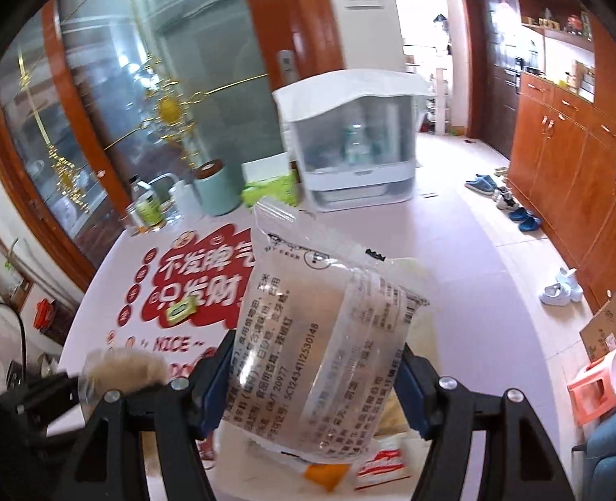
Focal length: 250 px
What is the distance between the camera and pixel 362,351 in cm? 8.9 centimetres
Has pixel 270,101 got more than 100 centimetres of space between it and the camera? no
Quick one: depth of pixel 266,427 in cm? 8.2 centimetres
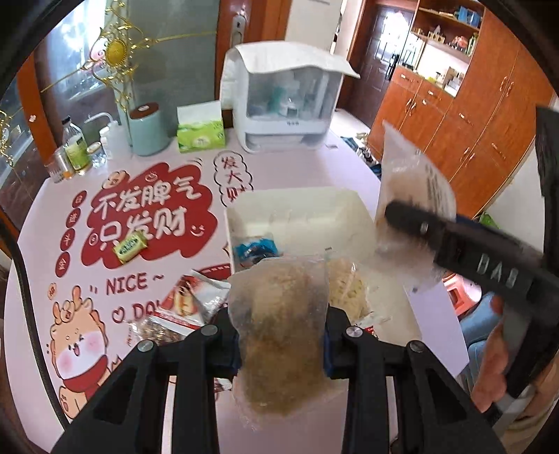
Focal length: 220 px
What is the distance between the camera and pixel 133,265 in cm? 32.6 centimetres
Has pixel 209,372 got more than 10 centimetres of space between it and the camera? no
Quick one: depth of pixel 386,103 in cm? 157.1 centimetres
